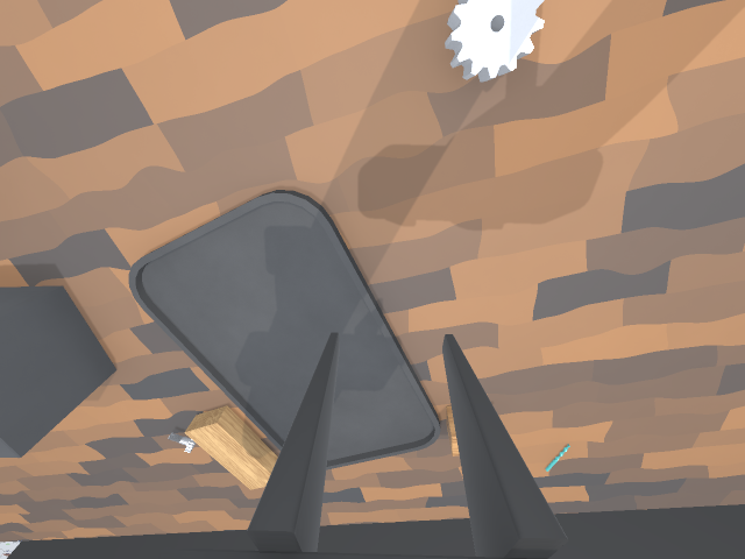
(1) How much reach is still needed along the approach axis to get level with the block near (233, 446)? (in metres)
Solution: 0.067 metres
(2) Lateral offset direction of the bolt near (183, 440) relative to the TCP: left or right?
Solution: left
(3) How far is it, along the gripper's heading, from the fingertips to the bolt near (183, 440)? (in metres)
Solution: 0.081 metres
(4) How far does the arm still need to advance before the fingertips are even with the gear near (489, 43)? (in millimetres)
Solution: 97 millimetres
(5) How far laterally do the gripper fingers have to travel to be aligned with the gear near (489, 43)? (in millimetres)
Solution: 49 millimetres to the right
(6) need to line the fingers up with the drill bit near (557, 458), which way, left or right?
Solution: right
